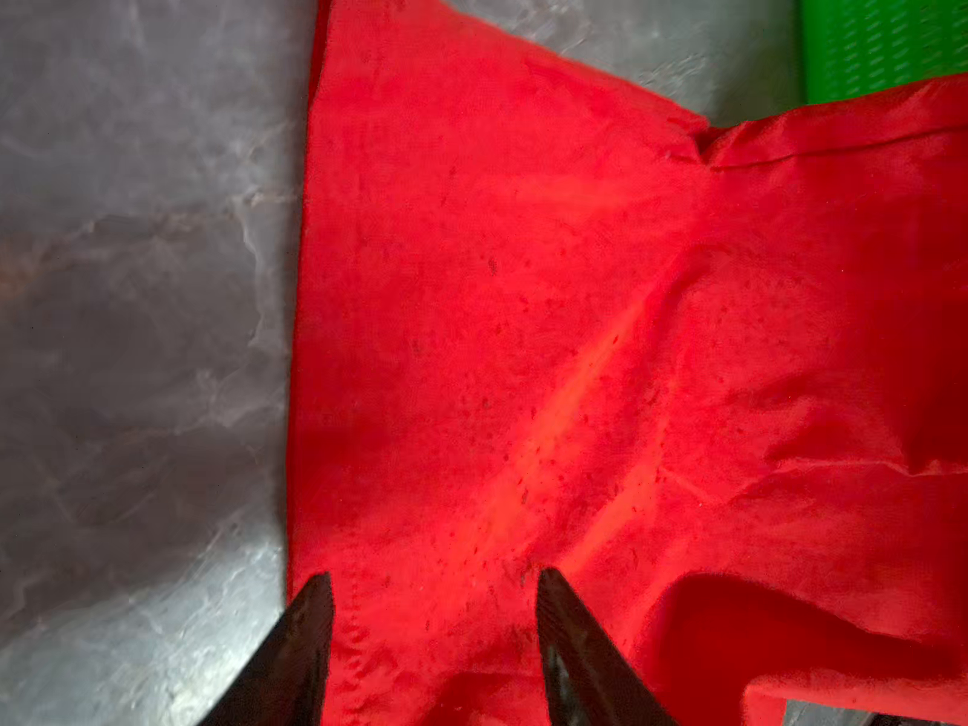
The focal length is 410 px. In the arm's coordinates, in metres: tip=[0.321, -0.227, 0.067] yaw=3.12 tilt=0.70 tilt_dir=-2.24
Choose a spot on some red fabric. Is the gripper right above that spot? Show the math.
Red fabric: pixel (658, 341)
Where the gripper would land: (362, 531)
Offset right in the image ≈ 0.139 m
Offset up in the image ≈ 0.066 m
Image right, in the arm's axes = (cos(yaw), sin(yaw)) = (cos(3.12), sin(3.12)) = (-1.000, 0.022)
Image up, in the arm's axes = (-sin(yaw), cos(yaw)) = (-0.022, -1.000)
Move = offset right * image right + offset up * image up = 0.139 * (-1.000, 0.022) + 0.066 * (-0.022, -1.000) = (-0.140, -0.063) m
New position = tip + move = (0.321, -0.227) + (-0.140, -0.063) = (0.181, -0.290) m
Distance to move = sqrt((-0.140)^2 + (-0.063)^2) = 0.154 m
Lined up (within 0.02 m)? 0.154 >= 0.02, so no
